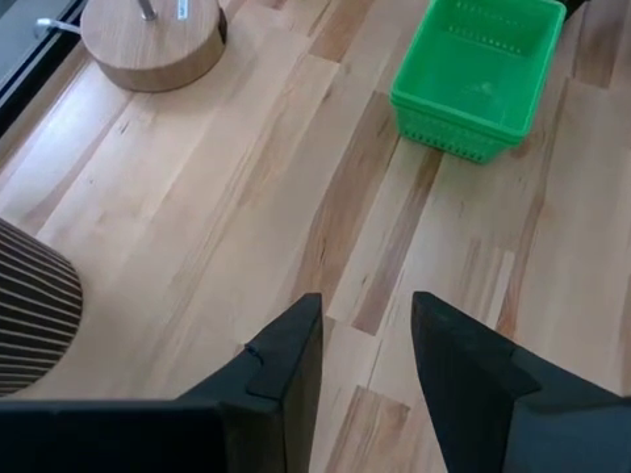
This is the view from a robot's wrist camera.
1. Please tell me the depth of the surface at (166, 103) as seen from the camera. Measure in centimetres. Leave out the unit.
44.1
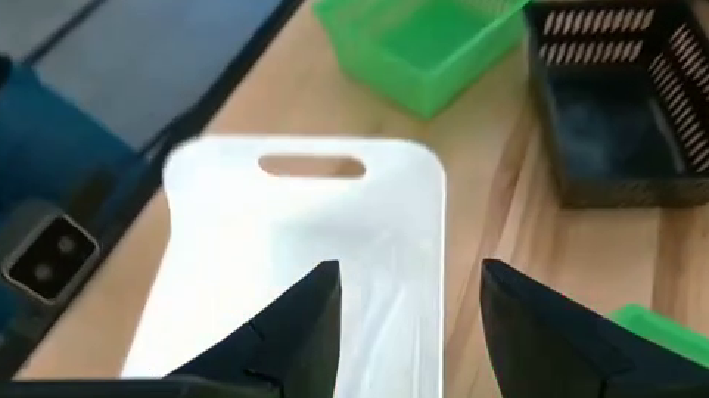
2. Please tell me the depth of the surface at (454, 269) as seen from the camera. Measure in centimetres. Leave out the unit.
28.1
